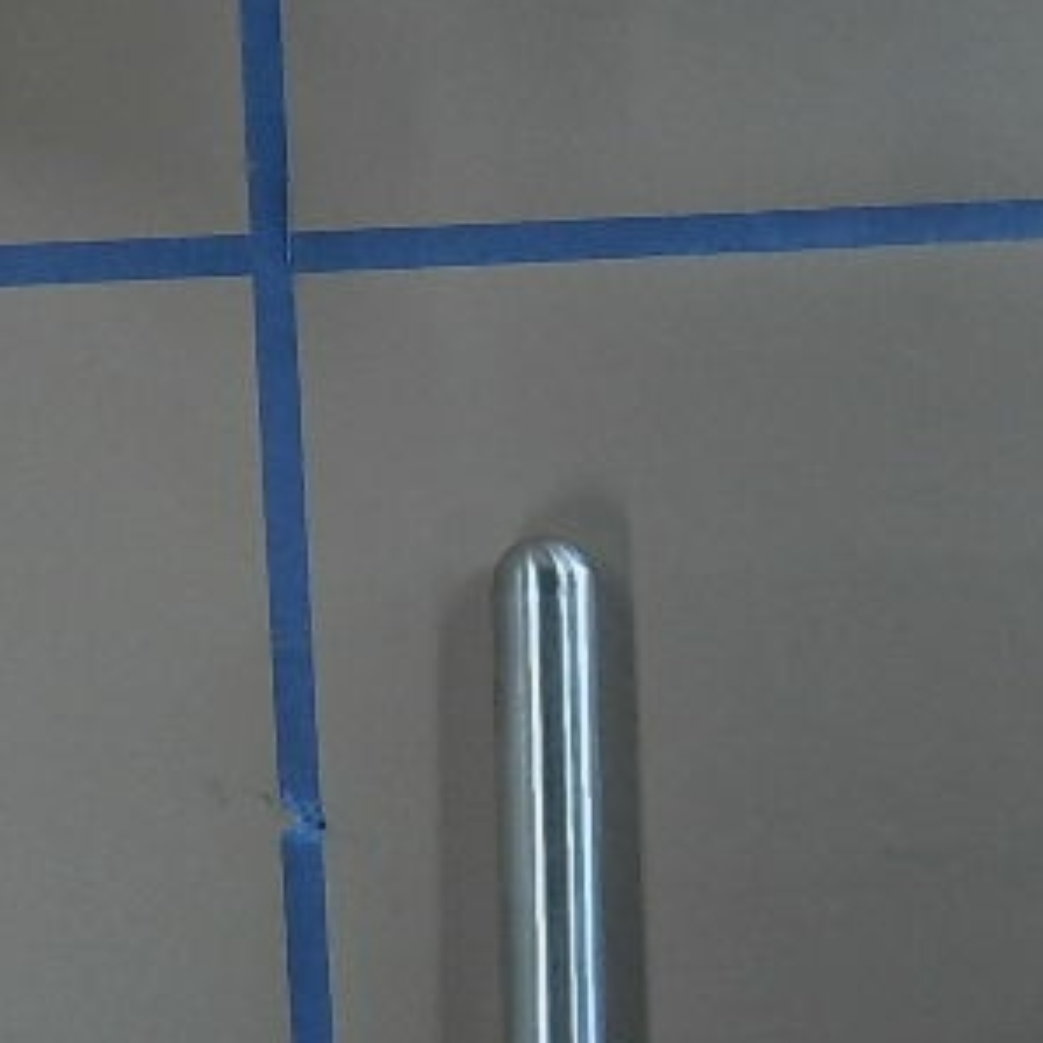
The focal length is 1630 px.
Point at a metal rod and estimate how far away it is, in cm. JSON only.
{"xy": [547, 617], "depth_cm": 37.6}
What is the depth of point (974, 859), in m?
0.40
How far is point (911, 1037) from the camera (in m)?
0.40
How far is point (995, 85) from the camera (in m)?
0.40
